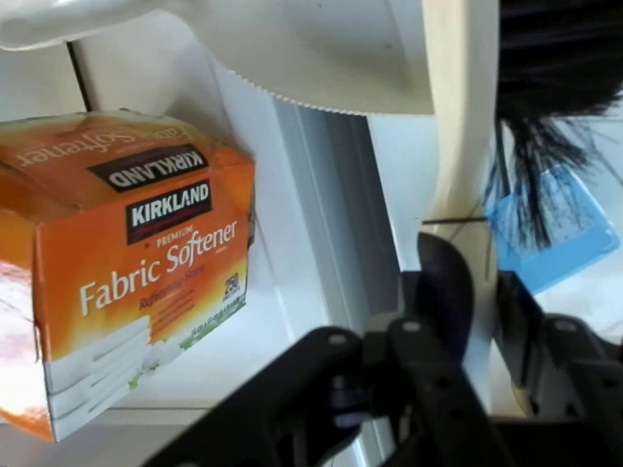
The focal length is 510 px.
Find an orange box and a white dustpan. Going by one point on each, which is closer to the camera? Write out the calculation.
Orange box: pixel (85, 206), depth ≈ 24.1 cm
White dustpan: pixel (328, 52), depth ≈ 32.5 cm
Compare the depths: 24.1 < 32.5
Answer: orange box
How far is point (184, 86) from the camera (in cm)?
37.3
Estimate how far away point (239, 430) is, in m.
0.090
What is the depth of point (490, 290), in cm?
15.4
